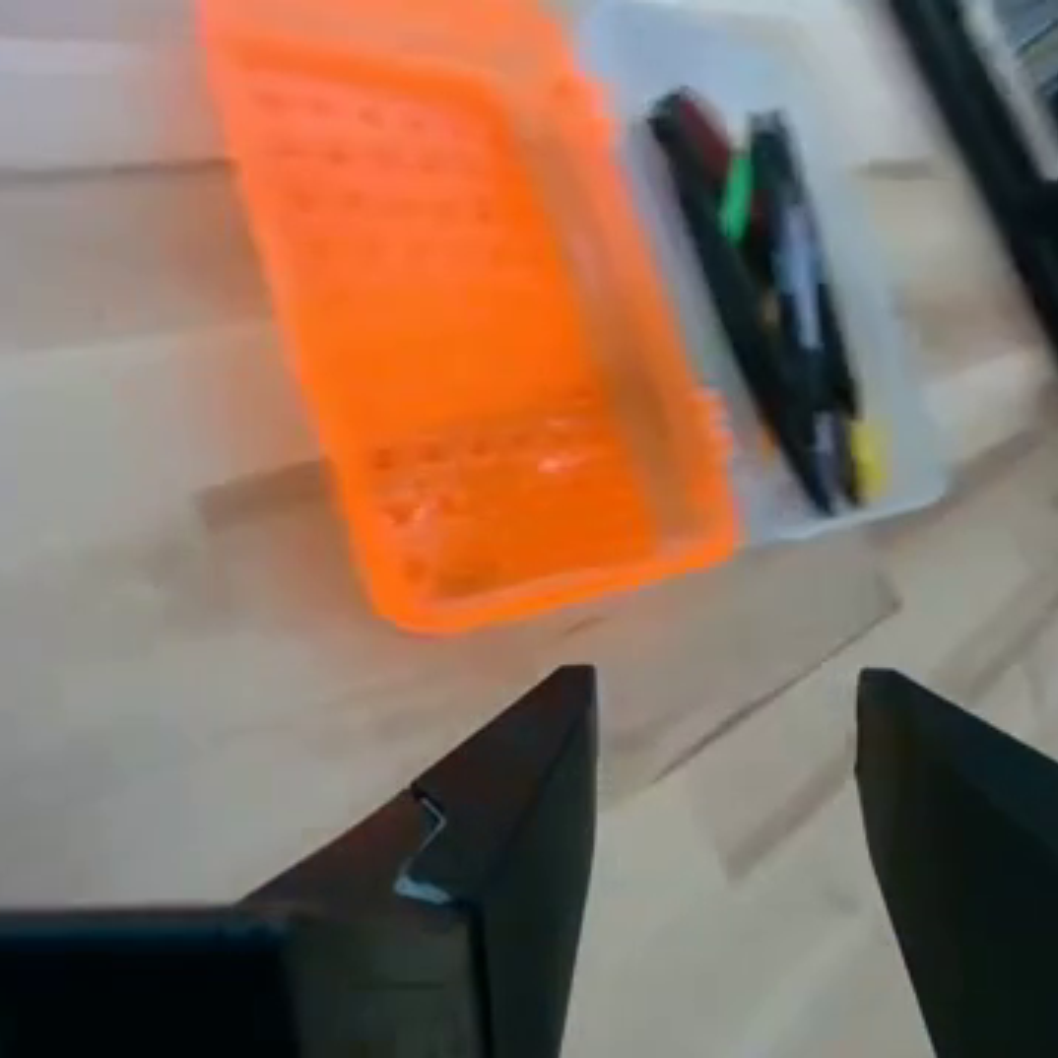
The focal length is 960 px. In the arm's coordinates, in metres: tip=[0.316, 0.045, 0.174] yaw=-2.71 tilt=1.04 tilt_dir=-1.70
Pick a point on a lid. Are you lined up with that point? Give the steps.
Lid: pixel (471, 297)
Going straight down, the gripper lands at: (185, 868)
Error right in the image ≈ 0.056 m
Error up in the image ≈ 0.203 m
Image right, in the arm's axes = (cos(yaw), sin(yaw)) = (cos(-2.71), sin(-2.71)) = (-0.908, -0.418)
Image up, in the arm's axes = (-sin(yaw), cos(yaw)) = (0.418, -0.908)
Move = error right × image right + error up × image up = 0.056 × (-0.908, -0.418) + 0.203 × (0.418, -0.908) = (0.034, -0.208) m
Goal = tip + move = (0.316, 0.045) + (0.034, -0.208) = (0.350, -0.163) m
Distance to move = √(0.034² + (-0.208)²) = 0.211 m
Lined up (within 0.02 m)? 0.211 ≥ 0.02, so no
